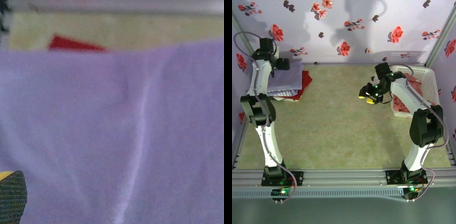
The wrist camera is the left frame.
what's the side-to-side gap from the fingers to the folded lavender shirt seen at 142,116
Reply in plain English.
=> Roughly 0.1 in right for the folded lavender shirt seen at 142,116.
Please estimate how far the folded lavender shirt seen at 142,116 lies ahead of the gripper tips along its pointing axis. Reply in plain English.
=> 3.7 in or so.
